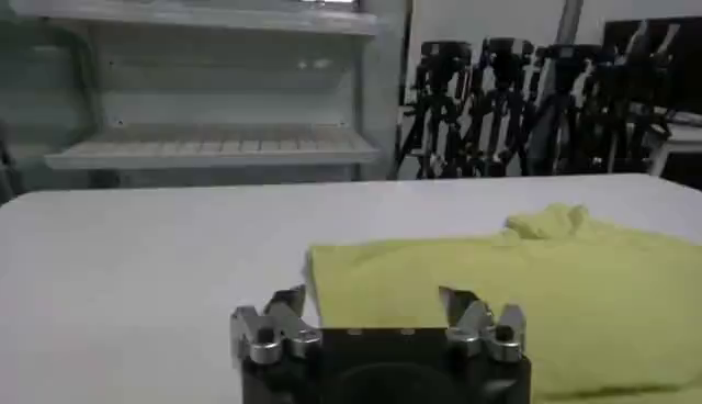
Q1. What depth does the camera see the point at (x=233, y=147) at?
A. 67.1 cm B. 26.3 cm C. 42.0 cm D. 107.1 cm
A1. D

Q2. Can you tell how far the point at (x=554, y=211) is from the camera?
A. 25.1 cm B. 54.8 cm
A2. B

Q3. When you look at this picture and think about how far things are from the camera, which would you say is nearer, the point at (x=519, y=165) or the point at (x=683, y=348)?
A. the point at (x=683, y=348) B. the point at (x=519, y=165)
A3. A

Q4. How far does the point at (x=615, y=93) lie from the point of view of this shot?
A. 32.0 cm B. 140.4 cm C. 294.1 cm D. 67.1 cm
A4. B

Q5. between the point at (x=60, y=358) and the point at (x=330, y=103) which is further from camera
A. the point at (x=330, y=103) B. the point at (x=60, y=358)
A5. A

